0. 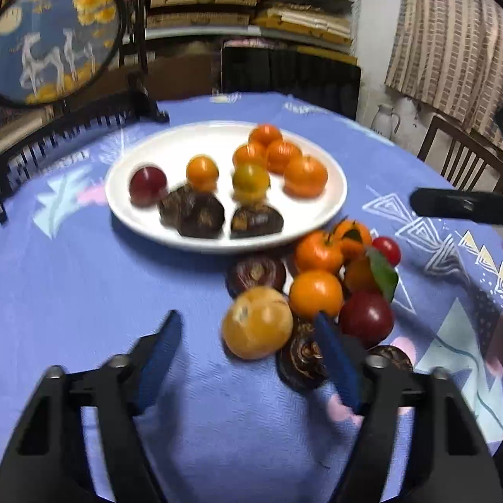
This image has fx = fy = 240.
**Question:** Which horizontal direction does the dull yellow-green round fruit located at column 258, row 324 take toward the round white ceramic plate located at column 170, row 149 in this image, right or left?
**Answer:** left

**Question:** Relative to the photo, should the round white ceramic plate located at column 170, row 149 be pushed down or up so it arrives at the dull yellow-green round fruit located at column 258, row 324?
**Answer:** down

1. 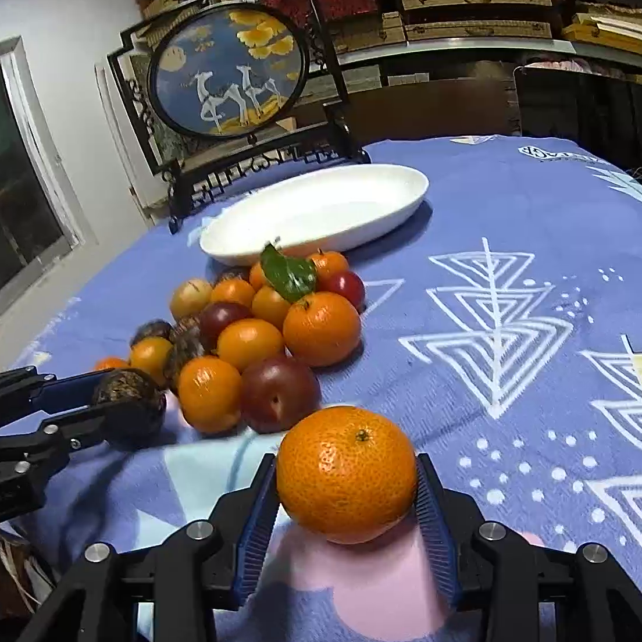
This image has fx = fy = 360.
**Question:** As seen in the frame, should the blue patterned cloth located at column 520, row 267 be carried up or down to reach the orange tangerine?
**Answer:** down

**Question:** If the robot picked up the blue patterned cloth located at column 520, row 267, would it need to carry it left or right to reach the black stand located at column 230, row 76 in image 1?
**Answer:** left

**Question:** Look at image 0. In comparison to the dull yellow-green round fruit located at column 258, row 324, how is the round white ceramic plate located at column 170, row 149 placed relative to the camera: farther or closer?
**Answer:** farther

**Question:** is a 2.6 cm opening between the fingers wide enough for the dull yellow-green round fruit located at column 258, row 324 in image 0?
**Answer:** nope

